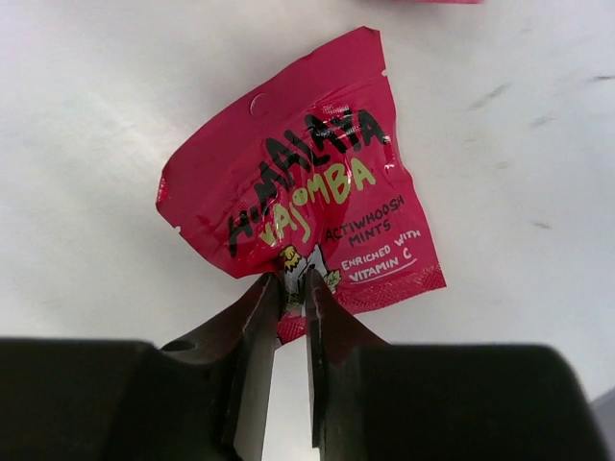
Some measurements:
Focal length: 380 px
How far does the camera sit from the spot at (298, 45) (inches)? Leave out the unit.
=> 4.9
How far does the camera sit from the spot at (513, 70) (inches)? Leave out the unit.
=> 5.3
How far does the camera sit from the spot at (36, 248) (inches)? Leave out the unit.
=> 5.6
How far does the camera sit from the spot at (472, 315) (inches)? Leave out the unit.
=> 7.1
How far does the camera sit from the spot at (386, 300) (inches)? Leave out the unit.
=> 6.1
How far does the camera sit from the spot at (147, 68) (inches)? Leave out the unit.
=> 4.8
